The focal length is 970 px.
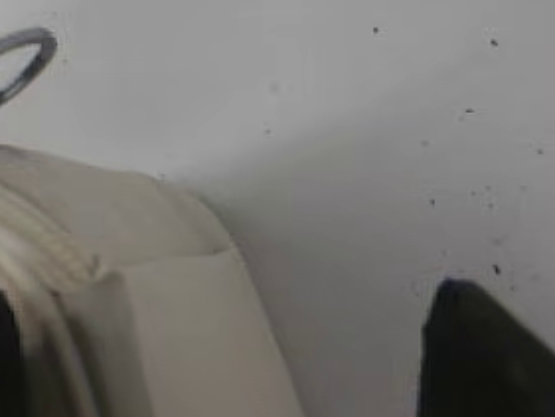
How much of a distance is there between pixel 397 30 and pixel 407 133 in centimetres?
2.7

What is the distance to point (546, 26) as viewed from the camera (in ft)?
0.808

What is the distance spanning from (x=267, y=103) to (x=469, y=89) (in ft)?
0.170

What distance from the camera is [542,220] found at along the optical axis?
0.805 feet

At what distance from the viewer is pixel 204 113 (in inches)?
10.08

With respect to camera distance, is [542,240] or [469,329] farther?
[542,240]

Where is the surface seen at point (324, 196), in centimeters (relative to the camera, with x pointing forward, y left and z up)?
(25.2, -1.2, 0.3)

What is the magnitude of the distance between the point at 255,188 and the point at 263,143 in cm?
1.2

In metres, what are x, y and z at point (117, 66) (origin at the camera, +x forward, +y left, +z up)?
(0.259, 0.043, 0.038)

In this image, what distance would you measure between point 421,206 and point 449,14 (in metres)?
0.050

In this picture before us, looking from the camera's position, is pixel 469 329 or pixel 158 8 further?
pixel 158 8

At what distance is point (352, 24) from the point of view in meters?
0.252

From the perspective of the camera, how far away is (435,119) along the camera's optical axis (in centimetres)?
24.9

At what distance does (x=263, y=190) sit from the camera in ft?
0.832

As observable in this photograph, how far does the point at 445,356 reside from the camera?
11.0 cm

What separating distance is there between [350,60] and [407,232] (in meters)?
0.047

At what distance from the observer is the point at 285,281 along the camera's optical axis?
0.252 metres

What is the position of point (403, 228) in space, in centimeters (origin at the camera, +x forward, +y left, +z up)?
(24.9, -3.2, -0.5)

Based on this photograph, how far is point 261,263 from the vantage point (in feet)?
0.829

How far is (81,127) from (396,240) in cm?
8.9
